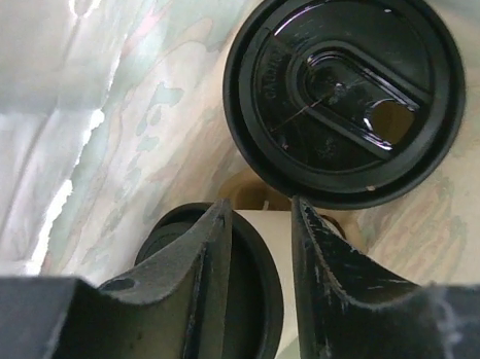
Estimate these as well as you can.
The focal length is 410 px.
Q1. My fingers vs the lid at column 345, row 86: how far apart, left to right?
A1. I'd say 3.0 cm to the right.

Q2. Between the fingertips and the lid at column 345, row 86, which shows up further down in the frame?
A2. The fingertips are further down in the frame.

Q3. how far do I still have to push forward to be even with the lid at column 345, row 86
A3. It's 2.8 cm.

